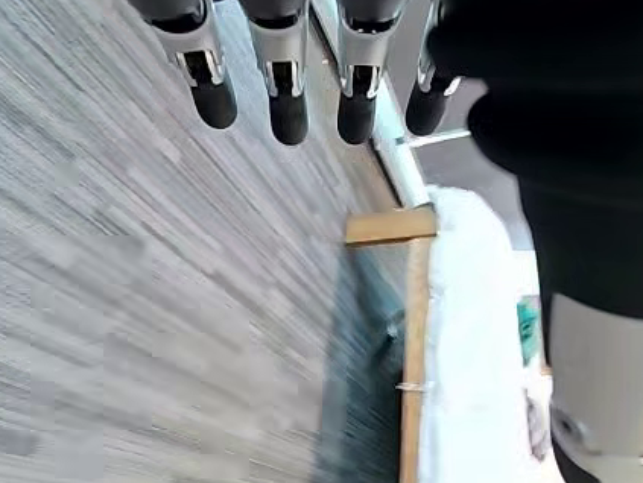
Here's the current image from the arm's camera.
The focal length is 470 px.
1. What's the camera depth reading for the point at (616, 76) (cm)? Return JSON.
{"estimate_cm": 5.9}
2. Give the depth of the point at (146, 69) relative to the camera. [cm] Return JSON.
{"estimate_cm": 94.6}
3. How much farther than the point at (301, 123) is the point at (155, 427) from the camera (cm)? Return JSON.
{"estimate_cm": 72.3}
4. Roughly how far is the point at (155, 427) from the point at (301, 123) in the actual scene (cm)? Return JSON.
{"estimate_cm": 86.8}
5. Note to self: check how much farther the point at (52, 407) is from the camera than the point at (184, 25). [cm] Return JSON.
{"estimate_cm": 60.9}
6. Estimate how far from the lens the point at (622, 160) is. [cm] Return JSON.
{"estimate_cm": 6.5}
